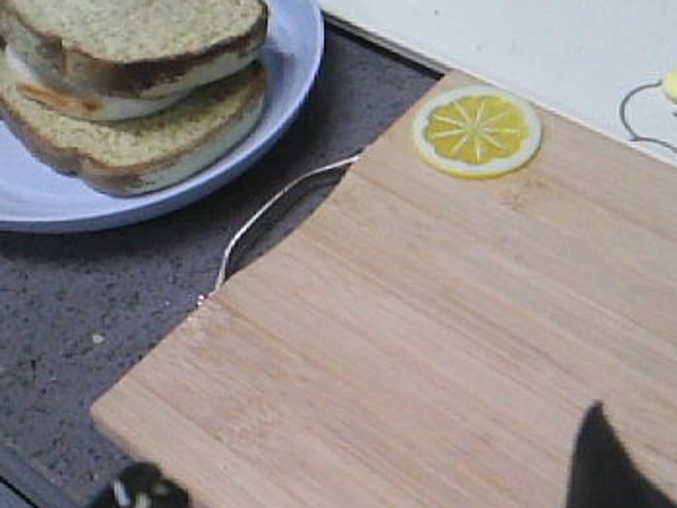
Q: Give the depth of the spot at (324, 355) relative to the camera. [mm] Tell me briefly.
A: The estimated depth of the spot at (324, 355) from the camera is 363 millimetres.
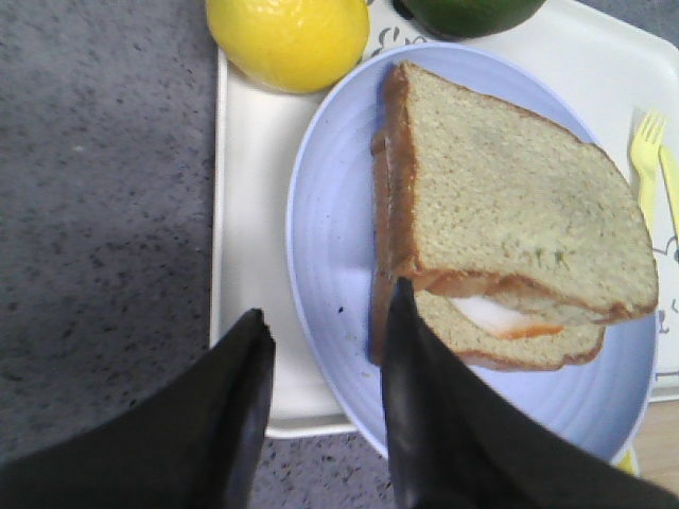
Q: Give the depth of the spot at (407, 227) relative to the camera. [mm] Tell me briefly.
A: The estimated depth of the spot at (407, 227) from the camera is 197 millimetres.
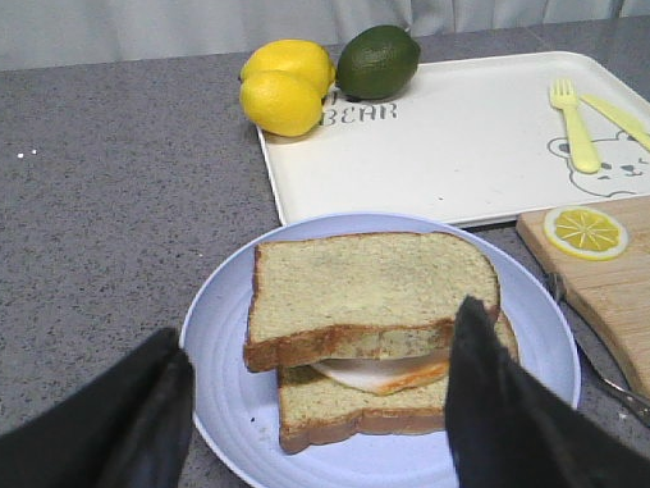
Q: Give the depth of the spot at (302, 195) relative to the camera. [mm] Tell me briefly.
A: The estimated depth of the spot at (302, 195) from the camera is 510 millimetres.
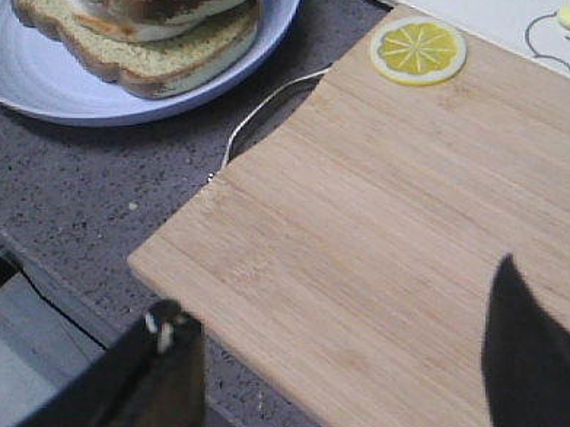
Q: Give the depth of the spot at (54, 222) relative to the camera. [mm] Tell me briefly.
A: The estimated depth of the spot at (54, 222) from the camera is 399 millimetres.
